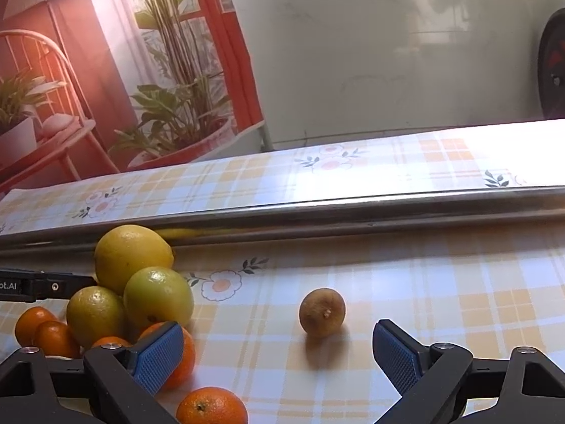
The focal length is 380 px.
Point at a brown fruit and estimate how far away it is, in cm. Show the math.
Location: (322, 312)
Edge pixels: (322, 288), (322, 337)
Apparent size = 337 − 288 = 49 px
Actual size ≈ 2.9 cm
Depth = focal length × actual size ÷ apparent size = 380 × 2.9 ÷ 49 = 22.5 cm
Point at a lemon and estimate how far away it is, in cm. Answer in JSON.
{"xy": [129, 247], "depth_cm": 25.6}
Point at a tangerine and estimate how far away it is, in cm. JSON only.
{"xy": [53, 337], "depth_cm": 22.7}
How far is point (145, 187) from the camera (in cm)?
42.5
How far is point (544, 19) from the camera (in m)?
0.91
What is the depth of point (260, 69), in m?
1.24
